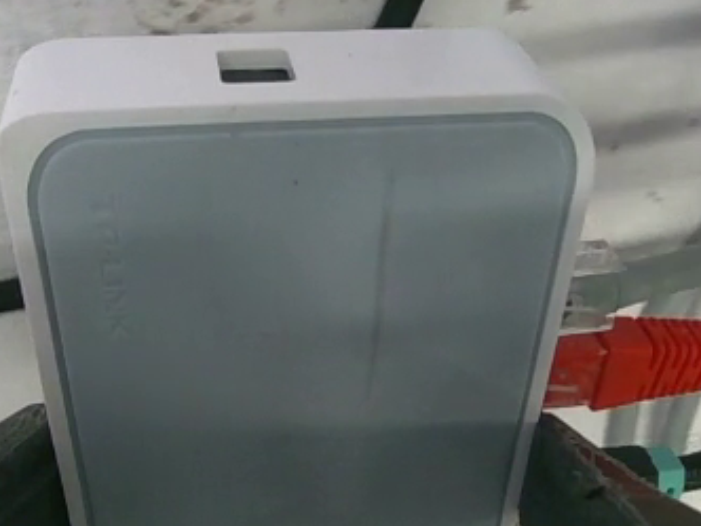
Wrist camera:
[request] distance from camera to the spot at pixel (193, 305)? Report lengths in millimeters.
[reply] 114 mm
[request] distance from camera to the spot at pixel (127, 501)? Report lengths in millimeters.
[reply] 128 mm
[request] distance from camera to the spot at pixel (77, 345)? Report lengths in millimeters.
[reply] 114 mm
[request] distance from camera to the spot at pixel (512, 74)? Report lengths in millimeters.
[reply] 114 mm
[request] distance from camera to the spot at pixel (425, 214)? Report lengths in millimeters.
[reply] 113 mm
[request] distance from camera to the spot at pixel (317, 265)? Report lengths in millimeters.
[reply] 114 mm
